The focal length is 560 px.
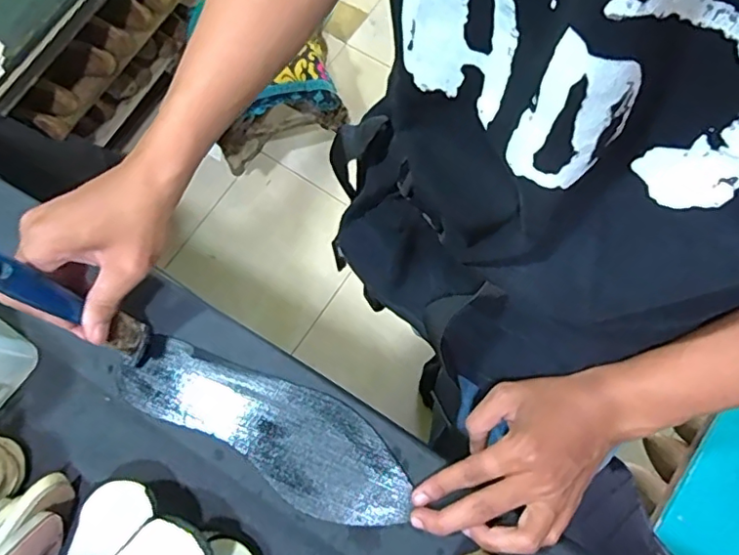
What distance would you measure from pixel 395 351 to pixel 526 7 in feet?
3.630

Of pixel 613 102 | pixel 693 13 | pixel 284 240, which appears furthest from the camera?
pixel 284 240

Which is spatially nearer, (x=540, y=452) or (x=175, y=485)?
(x=540, y=452)

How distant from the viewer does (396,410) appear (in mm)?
1237

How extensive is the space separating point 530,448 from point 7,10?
1.005 meters

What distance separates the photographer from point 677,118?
9.10 inches

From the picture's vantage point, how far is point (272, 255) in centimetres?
138.1

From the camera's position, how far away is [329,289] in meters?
1.358

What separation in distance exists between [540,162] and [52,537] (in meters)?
0.411

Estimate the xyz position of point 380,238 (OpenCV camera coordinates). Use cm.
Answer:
(0.9, -3.2, 46.6)

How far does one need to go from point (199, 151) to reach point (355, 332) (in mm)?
951

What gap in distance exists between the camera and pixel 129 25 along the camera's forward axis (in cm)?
109.4

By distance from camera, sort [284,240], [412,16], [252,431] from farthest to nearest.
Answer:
[284,240] → [252,431] → [412,16]

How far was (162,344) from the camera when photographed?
18.35 inches

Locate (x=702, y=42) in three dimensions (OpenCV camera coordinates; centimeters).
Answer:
(12.1, -8.6, 19.9)

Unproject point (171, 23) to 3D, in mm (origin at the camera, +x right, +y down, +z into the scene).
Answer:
(-453, -580, 1270)

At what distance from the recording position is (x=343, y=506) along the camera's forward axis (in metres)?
0.419

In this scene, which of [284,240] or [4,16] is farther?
[284,240]

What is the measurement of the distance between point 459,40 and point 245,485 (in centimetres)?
34.4

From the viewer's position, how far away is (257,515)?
42.4cm

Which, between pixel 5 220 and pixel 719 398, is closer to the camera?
pixel 719 398

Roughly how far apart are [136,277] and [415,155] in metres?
0.210

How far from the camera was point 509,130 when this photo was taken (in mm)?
272
